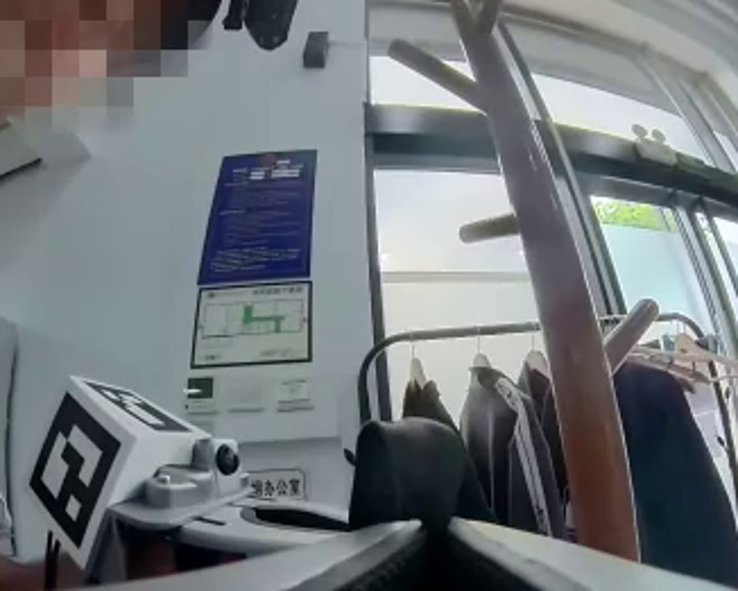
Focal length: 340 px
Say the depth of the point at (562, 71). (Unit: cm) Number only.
225.3

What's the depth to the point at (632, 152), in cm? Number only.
152.0

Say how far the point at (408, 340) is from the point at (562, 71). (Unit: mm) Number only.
2770

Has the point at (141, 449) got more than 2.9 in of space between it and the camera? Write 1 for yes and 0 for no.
1

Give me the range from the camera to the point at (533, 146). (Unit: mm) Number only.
212

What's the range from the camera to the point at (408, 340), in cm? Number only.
78.6

